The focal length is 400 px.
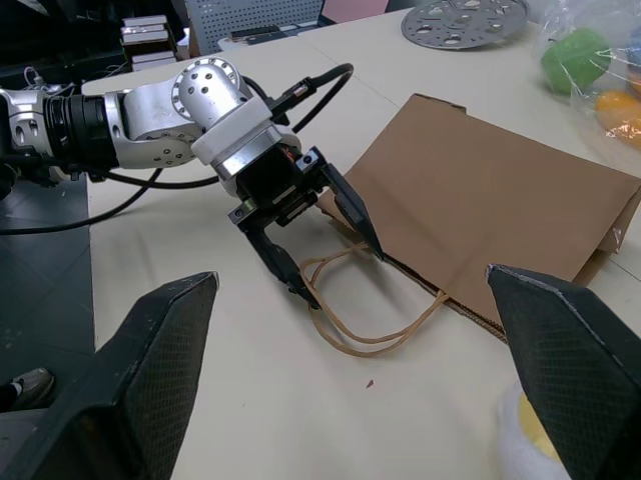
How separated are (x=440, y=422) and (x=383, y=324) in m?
0.075

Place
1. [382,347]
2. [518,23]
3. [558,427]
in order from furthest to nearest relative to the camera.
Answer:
[518,23] → [382,347] → [558,427]

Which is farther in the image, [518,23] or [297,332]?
[518,23]

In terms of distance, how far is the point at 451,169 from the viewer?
0.347m

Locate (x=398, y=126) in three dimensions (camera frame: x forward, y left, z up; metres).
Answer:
(0.385, -0.082, 0.110)

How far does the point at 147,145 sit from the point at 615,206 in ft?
1.154

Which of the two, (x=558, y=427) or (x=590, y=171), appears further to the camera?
(x=590, y=171)

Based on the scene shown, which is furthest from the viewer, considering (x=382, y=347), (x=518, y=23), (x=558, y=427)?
(x=518, y=23)

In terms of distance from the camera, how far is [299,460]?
22.8 centimetres

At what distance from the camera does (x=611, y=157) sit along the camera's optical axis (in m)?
0.415

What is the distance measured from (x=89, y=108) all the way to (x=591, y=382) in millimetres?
328

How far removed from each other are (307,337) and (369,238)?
0.279 ft

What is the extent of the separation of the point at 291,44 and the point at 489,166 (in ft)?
1.518

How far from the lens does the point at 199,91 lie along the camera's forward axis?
0.876 ft

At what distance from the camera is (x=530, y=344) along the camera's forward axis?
0.083 meters

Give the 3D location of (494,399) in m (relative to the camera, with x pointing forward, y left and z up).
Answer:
(0.244, -0.113, -0.100)

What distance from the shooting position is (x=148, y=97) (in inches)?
11.27

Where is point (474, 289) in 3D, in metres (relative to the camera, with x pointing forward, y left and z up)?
(0.291, -0.118, -0.037)

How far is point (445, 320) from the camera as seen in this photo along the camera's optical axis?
11.31 inches

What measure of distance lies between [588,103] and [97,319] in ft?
1.859

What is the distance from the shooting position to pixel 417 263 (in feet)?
1.028

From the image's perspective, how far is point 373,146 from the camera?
383mm
